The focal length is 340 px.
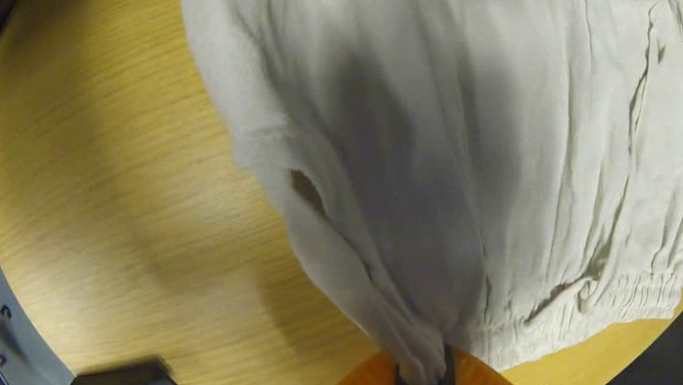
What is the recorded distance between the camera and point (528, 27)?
11.4cm

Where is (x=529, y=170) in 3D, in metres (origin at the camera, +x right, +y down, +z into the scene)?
(0.081, -0.012, 0.126)

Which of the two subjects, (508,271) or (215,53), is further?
(508,271)

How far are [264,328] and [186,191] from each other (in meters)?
0.07

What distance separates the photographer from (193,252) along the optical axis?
11.1 cm

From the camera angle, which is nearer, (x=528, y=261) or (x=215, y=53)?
(x=215, y=53)

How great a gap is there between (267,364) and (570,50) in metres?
0.22

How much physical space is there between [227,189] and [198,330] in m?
0.07

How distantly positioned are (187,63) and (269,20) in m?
0.03

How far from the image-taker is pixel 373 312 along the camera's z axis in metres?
0.12

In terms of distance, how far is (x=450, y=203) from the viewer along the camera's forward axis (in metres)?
0.12

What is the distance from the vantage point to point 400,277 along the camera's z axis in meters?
0.12

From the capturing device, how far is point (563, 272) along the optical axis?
0.14 m

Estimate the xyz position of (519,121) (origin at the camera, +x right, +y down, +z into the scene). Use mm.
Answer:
(73, -35, 121)

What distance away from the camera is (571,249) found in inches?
5.32

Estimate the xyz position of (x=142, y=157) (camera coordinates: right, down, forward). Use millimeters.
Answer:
(-73, -15, 103)

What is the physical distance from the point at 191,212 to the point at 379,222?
0.07 meters

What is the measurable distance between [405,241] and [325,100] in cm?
6.5

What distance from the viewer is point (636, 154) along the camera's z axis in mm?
137

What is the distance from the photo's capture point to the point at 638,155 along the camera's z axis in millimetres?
137
